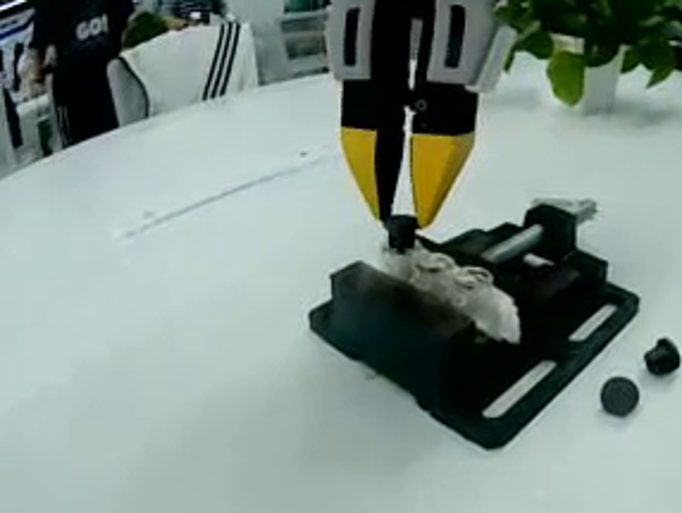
[request] Could you tell me how far apart the dark vise at pixel (x=525, y=368) and the point at (x=621, y=204) really are? Reply in plain English.
[reply] Best guess: 26.1 cm.
[request] Identify whichever of the potted plant at pixel (x=597, y=10) and the dark vise at pixel (x=525, y=368) lies farther from the camera. Reply in plain English.
[reply] Probably the potted plant.
[request] Depth to the dark rubber stopper at pixel (x=406, y=227), please. Reply in plain English.
[reply] I'd estimate 23.3 cm.
[request] What distance separates the point at (x=621, y=204) from the camera? Reply in plain English.
[reply] The point at (x=621, y=204) sits about 40.4 cm away.
[request] Would you say the point at (x=163, y=199) is behind the point at (x=542, y=433), depth-wise, from the camera's view?
[reply] yes
